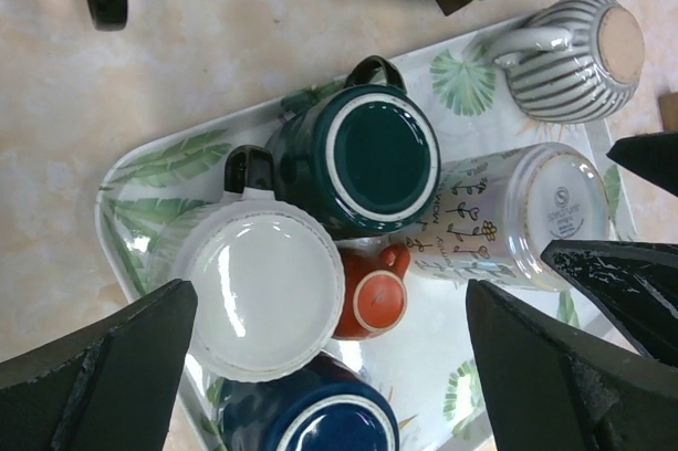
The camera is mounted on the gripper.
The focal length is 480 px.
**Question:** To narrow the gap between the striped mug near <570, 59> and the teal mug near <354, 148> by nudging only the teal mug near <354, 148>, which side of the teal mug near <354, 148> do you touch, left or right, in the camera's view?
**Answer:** left

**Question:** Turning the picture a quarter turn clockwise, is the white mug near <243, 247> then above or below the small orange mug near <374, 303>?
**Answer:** above

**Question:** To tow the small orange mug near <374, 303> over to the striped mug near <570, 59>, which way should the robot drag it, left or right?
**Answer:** right

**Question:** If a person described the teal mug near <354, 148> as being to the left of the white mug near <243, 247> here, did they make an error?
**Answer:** yes

